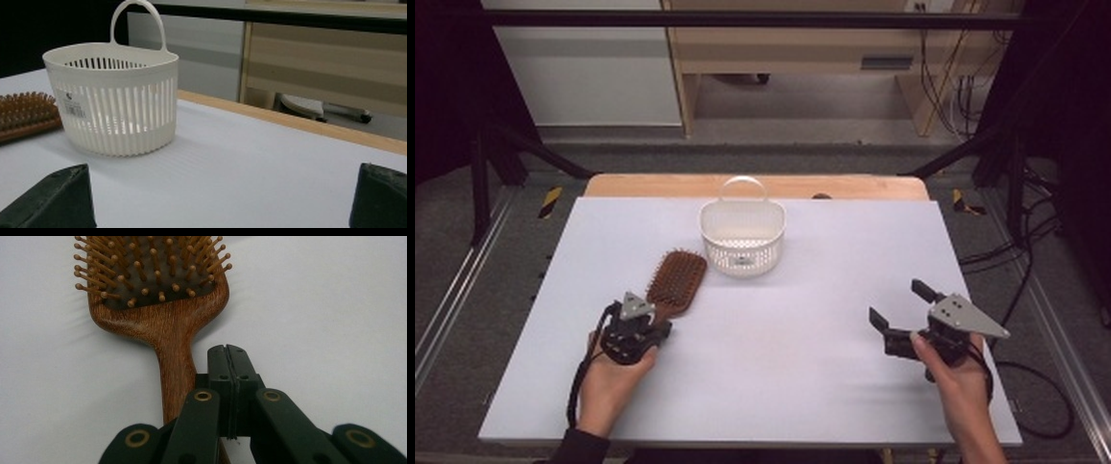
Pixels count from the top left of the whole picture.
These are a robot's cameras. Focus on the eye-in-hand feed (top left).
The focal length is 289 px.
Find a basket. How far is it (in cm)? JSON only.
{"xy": [112, 109], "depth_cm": 29.6}
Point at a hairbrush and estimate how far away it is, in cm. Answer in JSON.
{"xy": [1, 118], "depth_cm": 35.8}
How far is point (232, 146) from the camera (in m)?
0.356
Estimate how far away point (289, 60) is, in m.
1.368
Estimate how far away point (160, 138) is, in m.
0.337
